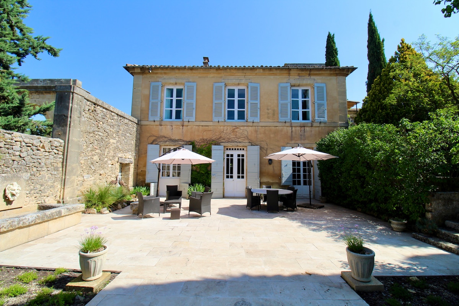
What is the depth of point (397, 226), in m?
4.78
